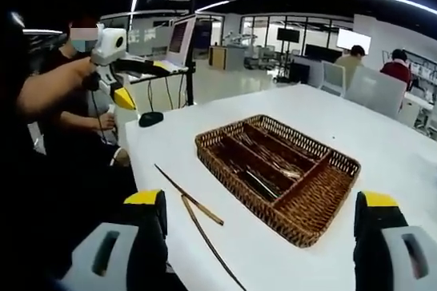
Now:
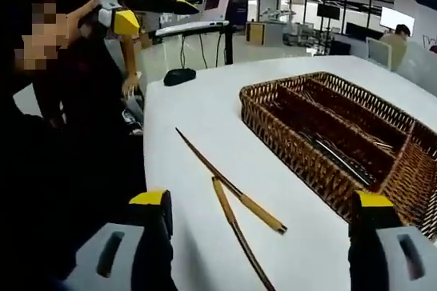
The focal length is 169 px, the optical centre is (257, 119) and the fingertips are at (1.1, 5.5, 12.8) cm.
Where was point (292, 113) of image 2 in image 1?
[232, 151]
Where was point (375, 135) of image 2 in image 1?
[294, 163]
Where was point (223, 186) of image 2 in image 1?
[188, 200]
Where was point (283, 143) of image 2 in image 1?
[221, 173]
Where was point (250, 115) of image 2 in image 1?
[202, 155]
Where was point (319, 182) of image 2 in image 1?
[242, 196]
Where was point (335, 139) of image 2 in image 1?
[259, 169]
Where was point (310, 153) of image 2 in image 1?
[234, 180]
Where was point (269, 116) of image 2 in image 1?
[212, 157]
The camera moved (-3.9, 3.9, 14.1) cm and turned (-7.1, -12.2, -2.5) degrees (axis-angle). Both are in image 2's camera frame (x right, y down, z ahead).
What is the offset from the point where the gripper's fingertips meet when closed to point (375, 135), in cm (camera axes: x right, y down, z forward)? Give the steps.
Match in image 1: (294, 163)
Lens distortion: too large to triangulate
Depth ~ 24.8 cm
Right of the camera ~ 21.0 cm
Down from the camera ~ 3.0 cm
Offset = (right, down, depth) - fingertips = (21.0, 3.0, 24.8) - (1.1, 5.5, 12.8) = (19.9, -2.5, 12.0) cm
Between the fingers? no
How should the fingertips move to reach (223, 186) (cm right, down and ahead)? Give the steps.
Match in image 1: (188, 200)
Lens distortion: too large to triangulate
Depth ~ 18.0 cm
Right of the camera ~ -3.9 cm
Down from the camera ~ 7.8 cm
Offset = (right, down, depth) - fingertips = (-3.9, 7.8, 18.0) - (1.1, 5.5, 12.8) = (-5.0, 2.3, 5.2) cm
Between the fingers? no
